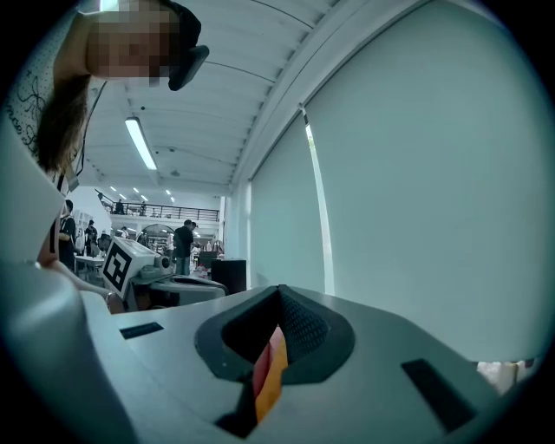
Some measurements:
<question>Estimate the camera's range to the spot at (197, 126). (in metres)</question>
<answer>~1.51 m</answer>
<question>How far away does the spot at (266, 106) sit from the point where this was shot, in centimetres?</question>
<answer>~125 cm</answer>
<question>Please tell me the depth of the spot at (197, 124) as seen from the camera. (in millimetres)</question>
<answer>~1480 mm</answer>
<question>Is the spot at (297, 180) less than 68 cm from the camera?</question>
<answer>nope</answer>
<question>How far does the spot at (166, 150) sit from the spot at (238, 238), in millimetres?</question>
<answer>~2152 mm</answer>
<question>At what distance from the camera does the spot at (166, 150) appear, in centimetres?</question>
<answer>~178 cm</answer>
